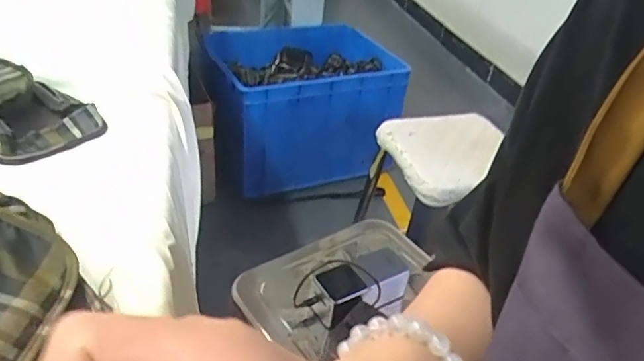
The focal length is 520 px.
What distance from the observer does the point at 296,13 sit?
1.91 meters

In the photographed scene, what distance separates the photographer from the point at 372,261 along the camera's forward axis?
695mm

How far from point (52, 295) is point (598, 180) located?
1.009 feet

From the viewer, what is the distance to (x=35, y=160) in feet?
1.69

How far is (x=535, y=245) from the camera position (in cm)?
21.1

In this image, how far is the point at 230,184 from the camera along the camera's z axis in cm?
168.8

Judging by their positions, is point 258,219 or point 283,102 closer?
point 283,102

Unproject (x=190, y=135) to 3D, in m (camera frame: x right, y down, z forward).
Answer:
(-0.159, -0.055, 0.634)

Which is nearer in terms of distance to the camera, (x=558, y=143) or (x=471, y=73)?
(x=558, y=143)

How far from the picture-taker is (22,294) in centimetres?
31.0

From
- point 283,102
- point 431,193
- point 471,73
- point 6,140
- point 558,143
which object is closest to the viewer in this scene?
point 558,143

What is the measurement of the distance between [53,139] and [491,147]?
3.280 feet

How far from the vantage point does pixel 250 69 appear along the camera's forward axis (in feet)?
5.88

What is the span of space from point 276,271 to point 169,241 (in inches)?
12.58

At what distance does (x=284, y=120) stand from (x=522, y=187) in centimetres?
134.8

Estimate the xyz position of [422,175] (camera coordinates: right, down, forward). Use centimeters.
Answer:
(21.5, -1.1, 111.9)

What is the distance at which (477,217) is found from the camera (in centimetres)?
33.7

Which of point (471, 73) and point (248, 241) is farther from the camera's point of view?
point (471, 73)

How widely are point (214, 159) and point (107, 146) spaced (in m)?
1.01

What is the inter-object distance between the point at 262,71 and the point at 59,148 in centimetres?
135.3

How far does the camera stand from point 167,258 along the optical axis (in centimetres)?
41.8

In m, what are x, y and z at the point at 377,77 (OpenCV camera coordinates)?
(0.175, -0.329, 1.660)

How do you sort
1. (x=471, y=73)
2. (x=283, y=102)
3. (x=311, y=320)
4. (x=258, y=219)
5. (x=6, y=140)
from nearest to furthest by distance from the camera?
1. (x=6, y=140)
2. (x=311, y=320)
3. (x=283, y=102)
4. (x=258, y=219)
5. (x=471, y=73)
